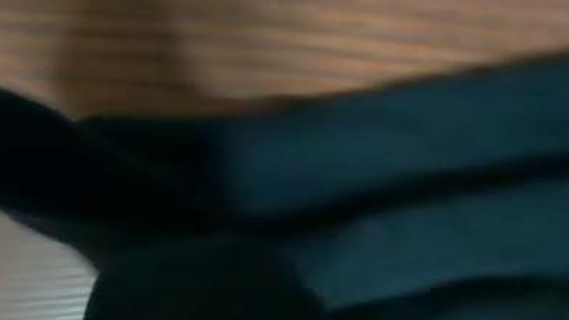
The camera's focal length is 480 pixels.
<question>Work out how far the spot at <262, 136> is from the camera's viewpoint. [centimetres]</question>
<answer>~20.6 cm</answer>
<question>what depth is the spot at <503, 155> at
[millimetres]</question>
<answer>~234 mm</answer>
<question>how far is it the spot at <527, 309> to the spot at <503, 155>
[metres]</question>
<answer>~0.076 m</answer>
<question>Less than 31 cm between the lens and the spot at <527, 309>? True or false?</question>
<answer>True</answer>
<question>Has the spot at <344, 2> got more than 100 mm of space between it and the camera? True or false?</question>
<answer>True</answer>
